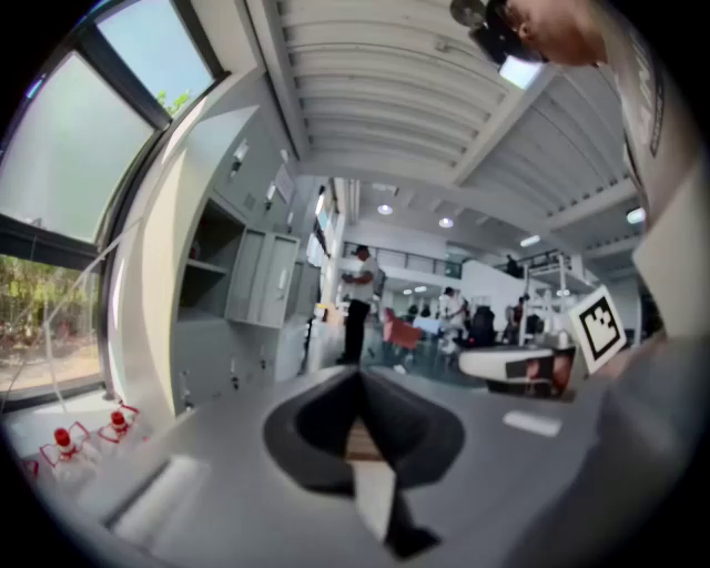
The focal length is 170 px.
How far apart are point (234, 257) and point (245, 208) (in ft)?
0.748

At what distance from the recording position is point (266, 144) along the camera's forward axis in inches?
23.57

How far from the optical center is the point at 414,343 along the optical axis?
106.08 inches

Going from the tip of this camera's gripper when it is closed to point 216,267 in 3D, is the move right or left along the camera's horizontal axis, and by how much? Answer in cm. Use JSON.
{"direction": "left", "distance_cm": 58.3}

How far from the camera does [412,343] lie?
269.3 cm

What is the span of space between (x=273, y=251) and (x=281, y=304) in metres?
0.245

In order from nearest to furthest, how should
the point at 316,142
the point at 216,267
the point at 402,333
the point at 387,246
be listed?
the point at 216,267, the point at 316,142, the point at 402,333, the point at 387,246

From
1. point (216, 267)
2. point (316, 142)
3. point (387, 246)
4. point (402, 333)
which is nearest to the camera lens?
point (216, 267)

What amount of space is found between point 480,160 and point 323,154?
5.838 ft

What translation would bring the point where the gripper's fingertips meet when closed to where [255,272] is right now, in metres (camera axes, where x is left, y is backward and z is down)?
(0.451, -0.555, -0.107)

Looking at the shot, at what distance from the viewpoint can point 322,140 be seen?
163.1 centimetres

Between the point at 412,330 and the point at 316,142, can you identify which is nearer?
the point at 316,142

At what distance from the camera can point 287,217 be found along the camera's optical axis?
103.3cm

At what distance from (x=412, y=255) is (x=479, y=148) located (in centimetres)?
574.4

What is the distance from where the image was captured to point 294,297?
1227 millimetres

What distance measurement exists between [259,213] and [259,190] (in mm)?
113

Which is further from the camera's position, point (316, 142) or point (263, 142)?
point (316, 142)

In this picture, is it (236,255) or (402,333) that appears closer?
(236,255)

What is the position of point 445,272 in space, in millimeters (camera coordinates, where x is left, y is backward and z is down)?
(-3723, -6551, -514)

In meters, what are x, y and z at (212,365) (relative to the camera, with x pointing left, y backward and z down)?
(0.591, -0.517, 0.332)

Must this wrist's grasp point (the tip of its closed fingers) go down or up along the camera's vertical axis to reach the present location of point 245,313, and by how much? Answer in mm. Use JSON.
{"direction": "down", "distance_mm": 72}

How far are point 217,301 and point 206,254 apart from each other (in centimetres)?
24.1

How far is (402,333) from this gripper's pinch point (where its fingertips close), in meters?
2.799

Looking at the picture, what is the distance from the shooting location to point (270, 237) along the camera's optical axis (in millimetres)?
691

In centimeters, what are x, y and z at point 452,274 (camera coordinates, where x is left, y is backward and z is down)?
(-402.9, -652.5, -42.3)

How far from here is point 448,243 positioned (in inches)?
266.06

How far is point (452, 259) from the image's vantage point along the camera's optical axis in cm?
662.1
